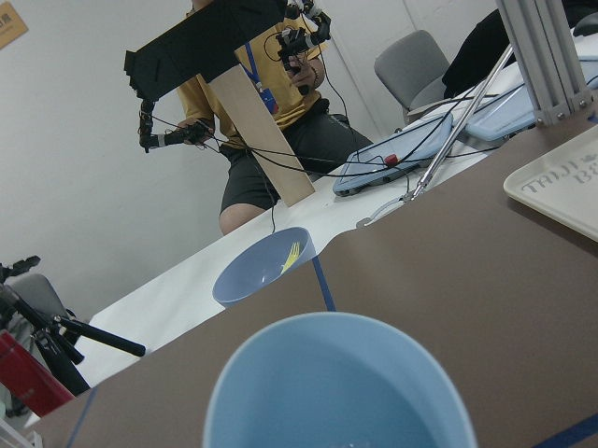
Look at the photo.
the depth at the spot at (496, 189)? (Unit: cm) About 52.9 centimetres.
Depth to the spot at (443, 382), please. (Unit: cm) About 18.1 centimetres.
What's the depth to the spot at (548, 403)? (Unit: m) About 0.280 metres.
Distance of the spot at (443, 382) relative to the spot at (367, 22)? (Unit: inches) About 94.9 inches.
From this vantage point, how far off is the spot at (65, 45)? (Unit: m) About 2.137 metres.
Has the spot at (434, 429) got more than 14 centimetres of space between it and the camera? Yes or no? Yes.
